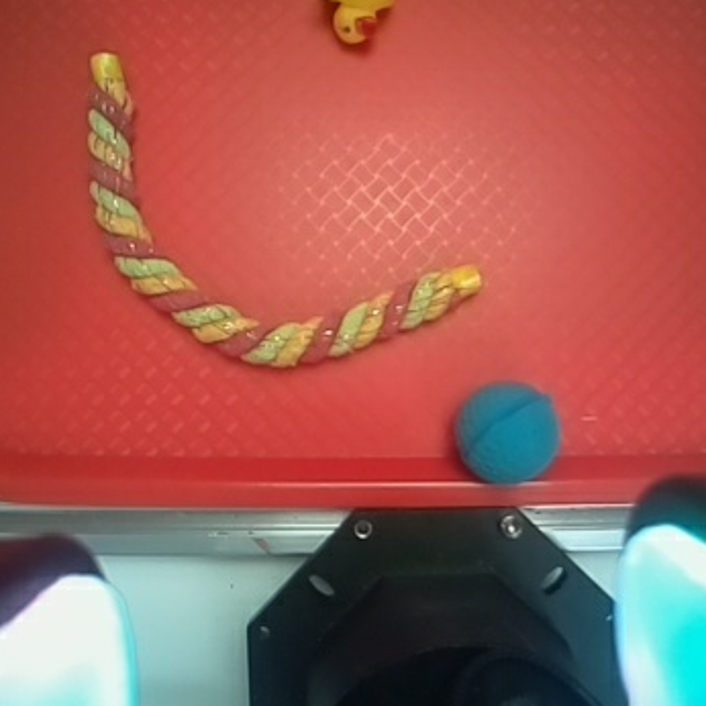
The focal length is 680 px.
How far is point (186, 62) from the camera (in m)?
0.289
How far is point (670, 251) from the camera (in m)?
0.291
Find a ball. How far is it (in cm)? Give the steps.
Pixel: (507, 431)
Edges: (454, 433), (560, 433)
Span in the image = 560 - 454 = 106 px
Physical span ≈ 3.9 cm
Depth = focal length * physical span / span in the image = 680 * 3.9 / 106 = 25.0 cm
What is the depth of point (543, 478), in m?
0.266
